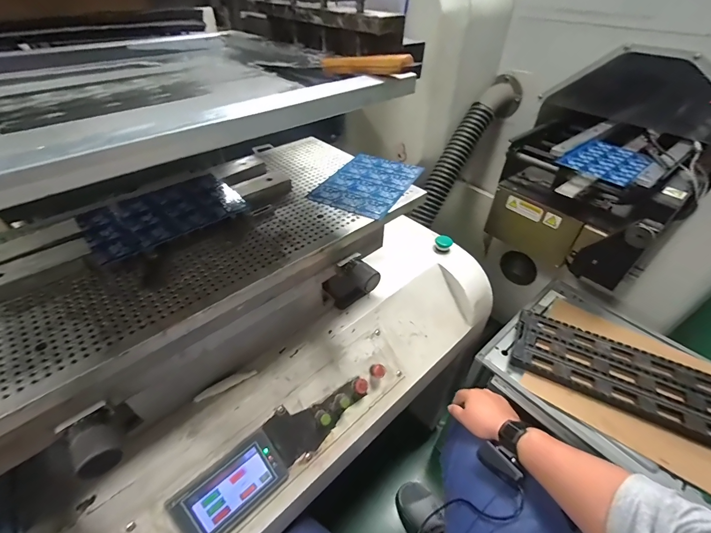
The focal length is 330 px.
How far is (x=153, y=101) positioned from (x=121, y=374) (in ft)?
0.93

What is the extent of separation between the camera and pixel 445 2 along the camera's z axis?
2.691ft

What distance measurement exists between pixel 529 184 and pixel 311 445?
0.88m

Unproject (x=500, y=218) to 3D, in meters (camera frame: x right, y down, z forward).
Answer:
(0.437, -0.143, 0.988)

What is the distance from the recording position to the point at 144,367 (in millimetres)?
343

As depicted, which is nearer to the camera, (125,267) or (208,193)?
(125,267)

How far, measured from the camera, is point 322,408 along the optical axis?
530 mm

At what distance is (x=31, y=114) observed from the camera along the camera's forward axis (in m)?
0.30

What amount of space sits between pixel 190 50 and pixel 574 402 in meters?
0.96

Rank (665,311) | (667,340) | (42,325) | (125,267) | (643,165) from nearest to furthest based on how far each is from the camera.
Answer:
(42,325) → (125,267) → (643,165) → (667,340) → (665,311)

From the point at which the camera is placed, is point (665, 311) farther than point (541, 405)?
Yes

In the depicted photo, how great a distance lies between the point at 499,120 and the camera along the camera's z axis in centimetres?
109.8

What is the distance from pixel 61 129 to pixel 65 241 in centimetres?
17.9

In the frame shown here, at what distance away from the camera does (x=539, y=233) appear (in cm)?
92.3

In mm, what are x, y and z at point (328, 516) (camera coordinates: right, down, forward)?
(-79, 731, 962)

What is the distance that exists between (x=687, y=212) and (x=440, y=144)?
623 millimetres

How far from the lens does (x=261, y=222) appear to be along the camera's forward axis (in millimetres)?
478

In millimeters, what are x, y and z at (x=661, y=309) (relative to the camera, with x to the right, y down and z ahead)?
(895, 127, 963)

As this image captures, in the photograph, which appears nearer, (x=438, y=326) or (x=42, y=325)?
(x=42, y=325)

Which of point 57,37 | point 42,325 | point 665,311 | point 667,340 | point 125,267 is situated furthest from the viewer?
point 665,311

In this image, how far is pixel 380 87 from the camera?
33.8 cm

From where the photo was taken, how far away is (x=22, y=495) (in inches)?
14.37
